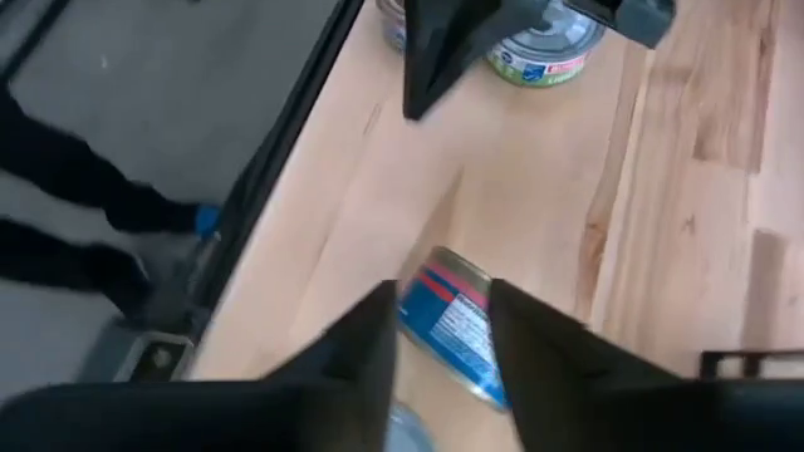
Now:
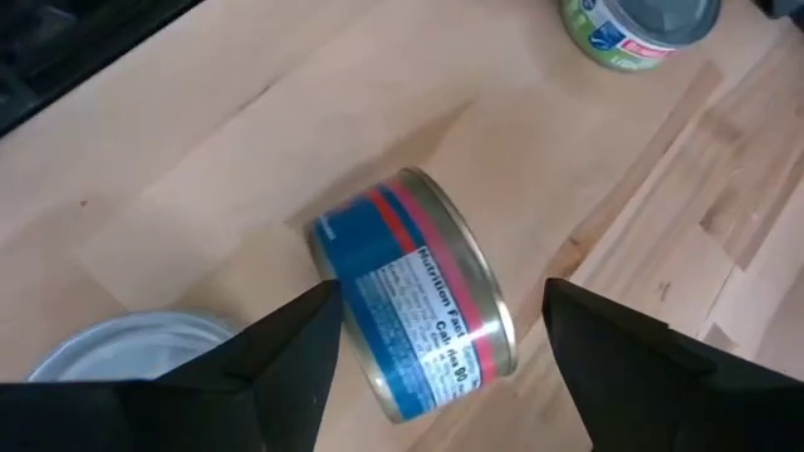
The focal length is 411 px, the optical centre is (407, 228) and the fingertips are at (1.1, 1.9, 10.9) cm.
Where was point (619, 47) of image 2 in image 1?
[547, 72]
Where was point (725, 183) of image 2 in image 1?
[698, 115]
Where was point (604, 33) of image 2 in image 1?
[530, 70]
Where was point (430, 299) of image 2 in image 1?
[476, 323]
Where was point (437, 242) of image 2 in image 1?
[466, 287]
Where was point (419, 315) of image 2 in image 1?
[475, 336]
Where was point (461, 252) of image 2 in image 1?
[482, 286]
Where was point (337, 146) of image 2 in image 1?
[387, 248]
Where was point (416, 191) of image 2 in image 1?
[443, 258]
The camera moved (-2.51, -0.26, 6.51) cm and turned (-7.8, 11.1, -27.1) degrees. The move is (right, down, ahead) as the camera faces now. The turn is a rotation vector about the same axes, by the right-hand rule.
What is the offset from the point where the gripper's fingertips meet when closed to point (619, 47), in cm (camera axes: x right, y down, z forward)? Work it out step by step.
In image 1: (547, 72)
Lens distortion: small
Corrected for the turn = (547, 72) rotated by (7.8, -11.1, 27.1) degrees = (537, 82)
Parallax in x = 537 - 619 = -82 px
Pixels from centre = 537 - 407 = 130 px
Depth = (focal length * move right - pixels from centre * move ahead) / parallax = (411 * (-2.51) - 130 * 6.51) / (-82) = (-1031.61 - 846.3) / (-82) = -1877.91 / (-82) = 22.9 cm
Right of the camera: about 12.0 cm
Down from the camera: about -10.2 cm
Offset = (right, down, depth) - fingertips = (12.0, -10.2, 22.9) - (1.1, 1.9, 10.9) = (10.9, -12.1, 12.0) cm
Would the fingertips close on that exact spot? no
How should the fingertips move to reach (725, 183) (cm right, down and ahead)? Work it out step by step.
In image 1: (698, 115)
Lens distortion: small
Corrected for the turn = (698, 115) rotated by (7.8, -11.1, 27.1) degrees = (628, 188)
Parallax in x = 628 - 725 = -97 px
Pixels from centre = 628 - 407 = 221 px
Depth = (focal length * move right - pixels from centre * move ahead) / parallax = (411 * (-2.51) - 221 * 6.51) / (-97) = (-1031.61 - 1438.71) / (-97) = -2470.32 / (-97) = 25.5 cm
Right of the camera: about 20.0 cm
Down from the camera: about -2.8 cm
Offset = (right, down, depth) - fingertips = (20.0, -2.8, 25.5) - (1.1, 1.9, 10.9) = (18.9, -4.7, 14.6) cm
Would the fingertips close on that exact spot? no
